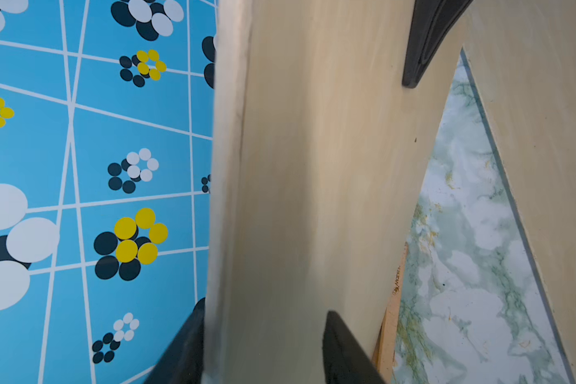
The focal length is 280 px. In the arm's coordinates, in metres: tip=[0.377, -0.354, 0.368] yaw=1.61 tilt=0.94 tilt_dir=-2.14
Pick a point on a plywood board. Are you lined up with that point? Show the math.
Plywood board: pixel (554, 38)
Going straight down, the gripper lands at: (259, 326)
Error right in the image ~ 0.062 m
Error up in the image ~ 0.176 m
Image right, in the arm's axes = (cos(yaw), sin(yaw)) = (cos(1.61), sin(1.61)) = (-0.039, 0.999)
Image up, in the arm's axes = (-sin(yaw), cos(yaw)) = (-0.999, -0.039)
Move = error right * image right + error up * image up = 0.062 * (-0.039, 0.999) + 0.176 * (-0.999, -0.039) = (-0.178, 0.055) m
Target = tip + move = (0.377, -0.354) + (-0.178, 0.055) = (0.199, -0.299) m
Distance to move = sqrt((-0.178)**2 + 0.055**2) = 0.186 m
Lined up (within 0.02 m)? 0.186 >= 0.02, so no
